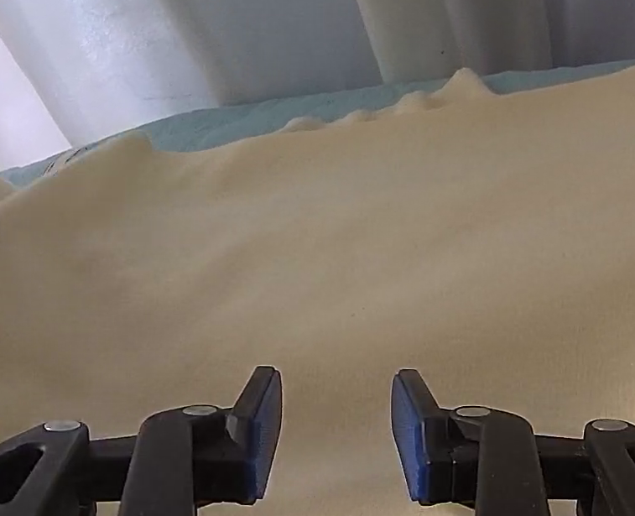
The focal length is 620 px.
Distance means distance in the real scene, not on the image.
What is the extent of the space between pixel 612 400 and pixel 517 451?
107 millimetres

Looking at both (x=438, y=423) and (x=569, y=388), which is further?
(x=569, y=388)

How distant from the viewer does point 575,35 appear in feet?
1.339

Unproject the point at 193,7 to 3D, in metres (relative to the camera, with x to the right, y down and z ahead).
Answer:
(-0.101, -0.201, 0.471)

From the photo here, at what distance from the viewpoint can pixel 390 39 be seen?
417mm

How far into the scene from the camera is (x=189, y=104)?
0.551 m

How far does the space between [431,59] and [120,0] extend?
0.275 metres

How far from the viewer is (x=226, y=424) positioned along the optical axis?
96 millimetres

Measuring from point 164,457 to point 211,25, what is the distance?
1.499ft

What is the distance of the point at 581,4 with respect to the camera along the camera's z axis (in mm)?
390

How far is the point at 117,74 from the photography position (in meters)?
0.553

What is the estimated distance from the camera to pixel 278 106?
0.471 metres

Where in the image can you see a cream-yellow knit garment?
[411, 271]

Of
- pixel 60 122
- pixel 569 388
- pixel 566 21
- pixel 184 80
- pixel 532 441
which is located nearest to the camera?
pixel 532 441

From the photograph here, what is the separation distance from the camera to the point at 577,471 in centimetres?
8.4

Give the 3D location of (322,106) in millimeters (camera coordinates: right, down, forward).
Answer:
(3, -108, 440)

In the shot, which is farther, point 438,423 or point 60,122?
point 60,122

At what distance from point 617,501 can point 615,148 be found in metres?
0.219
